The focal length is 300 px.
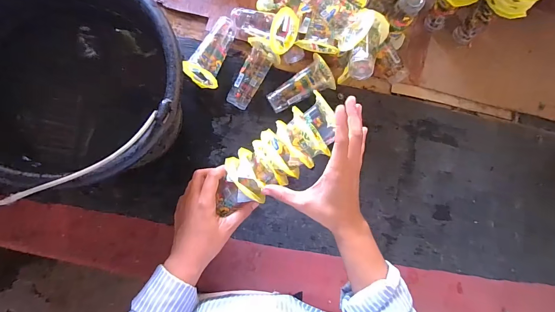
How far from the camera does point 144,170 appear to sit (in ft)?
1.829

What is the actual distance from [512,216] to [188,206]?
25.00 inches

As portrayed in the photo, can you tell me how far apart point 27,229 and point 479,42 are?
0.929 m

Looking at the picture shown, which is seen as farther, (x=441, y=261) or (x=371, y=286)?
(x=441, y=261)

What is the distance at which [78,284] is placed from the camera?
3.818 ft

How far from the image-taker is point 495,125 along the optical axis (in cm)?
62.0

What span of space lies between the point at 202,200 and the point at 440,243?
0.470 metres

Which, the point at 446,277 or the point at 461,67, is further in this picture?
the point at 461,67

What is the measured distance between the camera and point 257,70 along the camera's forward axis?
0.558 meters

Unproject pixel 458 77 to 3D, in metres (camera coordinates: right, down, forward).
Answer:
(0.380, -0.166, 0.636)

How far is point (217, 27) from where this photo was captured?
1.808ft

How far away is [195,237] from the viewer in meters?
0.369

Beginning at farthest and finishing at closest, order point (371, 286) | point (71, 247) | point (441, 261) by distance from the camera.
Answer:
1. point (441, 261)
2. point (71, 247)
3. point (371, 286)

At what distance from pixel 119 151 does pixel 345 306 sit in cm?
31.9

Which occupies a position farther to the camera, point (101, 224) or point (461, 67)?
point (461, 67)

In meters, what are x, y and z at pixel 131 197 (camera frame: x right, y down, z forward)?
(-0.264, 0.075, 0.549)

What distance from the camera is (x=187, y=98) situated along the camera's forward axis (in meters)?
0.563

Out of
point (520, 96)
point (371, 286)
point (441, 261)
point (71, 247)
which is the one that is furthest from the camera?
point (520, 96)

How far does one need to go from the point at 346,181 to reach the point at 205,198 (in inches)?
6.80

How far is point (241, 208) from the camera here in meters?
0.398

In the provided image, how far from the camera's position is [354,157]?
0.353 metres

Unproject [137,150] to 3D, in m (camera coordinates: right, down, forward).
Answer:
(-0.158, -0.006, 0.343)

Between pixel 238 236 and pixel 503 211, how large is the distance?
1.738 ft
